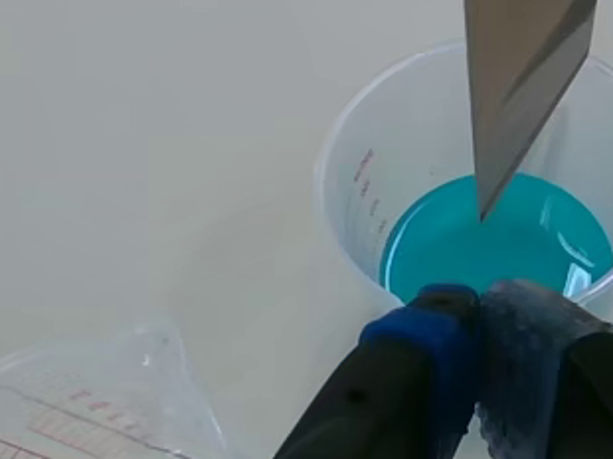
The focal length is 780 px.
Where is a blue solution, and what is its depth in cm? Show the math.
Pixel: (540, 236)
Opposite edges: (389, 241), (604, 233)
Size in pixels = √((604 − 389)² + (241 − 233)²) = 215 px
Physical size ≈ 7.3 cm
Distance = focal length × physical size ÷ size in pixels = 780 × 7.3 ÷ 215 = 26.5 cm
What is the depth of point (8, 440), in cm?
28.1
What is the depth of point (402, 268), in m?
0.267
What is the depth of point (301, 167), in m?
0.319
